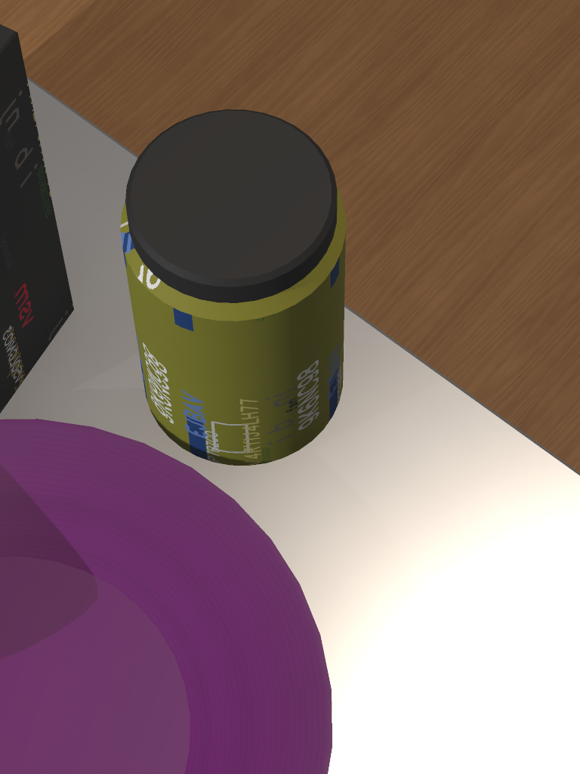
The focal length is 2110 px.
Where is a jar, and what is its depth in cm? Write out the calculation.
Position in the image: (237, 285)
Edge pixels: (129, 287), (344, 287)
Size in pixels = 344 - 129 = 215 px
Real size: about 8.0 cm
Depth = focal length * real size / size in pixels = 2110 * 8.0 / 215 = 78.5 cm
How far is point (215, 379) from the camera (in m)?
0.788
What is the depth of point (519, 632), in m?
0.820
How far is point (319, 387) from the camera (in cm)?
82.1
